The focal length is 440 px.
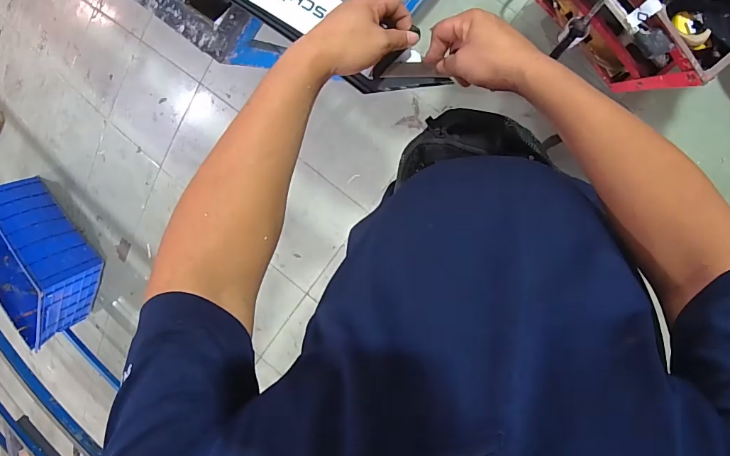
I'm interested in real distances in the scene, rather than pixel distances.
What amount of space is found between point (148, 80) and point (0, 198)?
1.092 metres

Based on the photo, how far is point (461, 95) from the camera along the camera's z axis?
4.193ft

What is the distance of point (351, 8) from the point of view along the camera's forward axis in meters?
0.397

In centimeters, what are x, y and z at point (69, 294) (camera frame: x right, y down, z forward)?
(-145.6, 30.4, 177.6)

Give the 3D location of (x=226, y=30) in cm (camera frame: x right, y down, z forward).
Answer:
(-20.6, -30.0, 58.7)

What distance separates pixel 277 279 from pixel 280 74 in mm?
1341

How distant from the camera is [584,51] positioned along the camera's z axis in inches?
41.34

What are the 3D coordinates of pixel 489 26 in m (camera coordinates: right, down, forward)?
(0.119, -0.196, 0.378)

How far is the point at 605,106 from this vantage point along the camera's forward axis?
0.312 m

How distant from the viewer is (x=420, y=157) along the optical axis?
508 millimetres

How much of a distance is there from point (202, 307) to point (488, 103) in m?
1.093

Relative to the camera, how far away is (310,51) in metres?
0.377

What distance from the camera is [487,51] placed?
0.379m

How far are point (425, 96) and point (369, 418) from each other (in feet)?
4.107

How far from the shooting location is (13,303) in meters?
1.804

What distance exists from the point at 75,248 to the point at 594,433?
89.97 inches

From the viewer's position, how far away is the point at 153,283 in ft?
1.019
